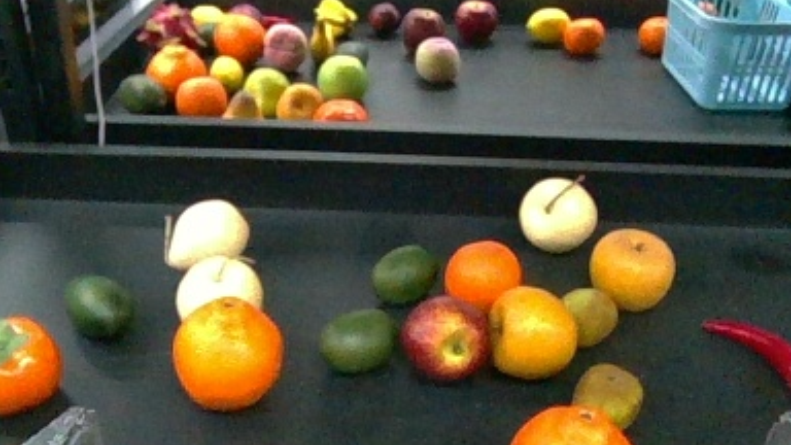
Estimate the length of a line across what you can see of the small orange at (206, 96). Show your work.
Actual span ~ 7.9 cm
Endpoints: (176, 96), (227, 96)
Apparent span = 227 - 176 = 51 px
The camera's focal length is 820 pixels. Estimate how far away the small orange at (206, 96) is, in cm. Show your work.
Depth = focal length * actual span / apparent span = 820 * 7.9 / 51 = 127.0 cm
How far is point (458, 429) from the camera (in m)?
0.717
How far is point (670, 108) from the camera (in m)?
1.332
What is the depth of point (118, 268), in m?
0.946
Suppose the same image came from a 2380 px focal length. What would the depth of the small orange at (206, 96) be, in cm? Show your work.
Depth = focal length * actual span / apparent span = 2380 * 7.9 / 51 = 368.7 cm
